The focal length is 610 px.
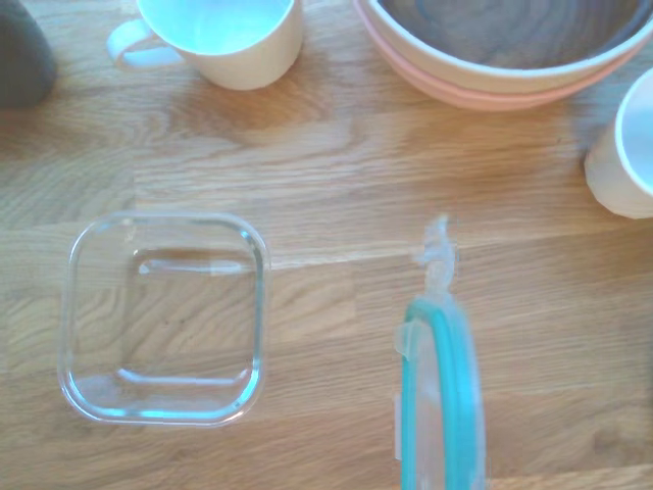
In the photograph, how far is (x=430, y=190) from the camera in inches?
17.00

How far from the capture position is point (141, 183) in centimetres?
44.8

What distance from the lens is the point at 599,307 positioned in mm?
413

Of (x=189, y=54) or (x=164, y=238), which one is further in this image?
(x=164, y=238)

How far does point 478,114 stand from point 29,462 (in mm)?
398

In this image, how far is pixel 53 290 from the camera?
0.44m

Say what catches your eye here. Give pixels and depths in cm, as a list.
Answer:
- dish (162,315): 43.4 cm

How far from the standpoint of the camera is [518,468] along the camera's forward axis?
403 mm

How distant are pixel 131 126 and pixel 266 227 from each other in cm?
12.7

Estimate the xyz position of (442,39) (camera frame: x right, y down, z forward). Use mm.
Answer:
(77, -150, 441)

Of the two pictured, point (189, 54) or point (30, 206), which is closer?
point (189, 54)

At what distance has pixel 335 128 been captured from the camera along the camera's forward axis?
443mm

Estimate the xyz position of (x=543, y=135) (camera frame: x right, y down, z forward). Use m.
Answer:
(0.146, -0.080, 0.431)

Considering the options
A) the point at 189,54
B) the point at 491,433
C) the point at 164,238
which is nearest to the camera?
the point at 189,54

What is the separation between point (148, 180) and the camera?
0.45 m

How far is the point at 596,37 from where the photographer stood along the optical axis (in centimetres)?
42.4

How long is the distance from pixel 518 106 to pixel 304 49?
0.16 metres

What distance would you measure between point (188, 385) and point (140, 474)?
0.220 ft
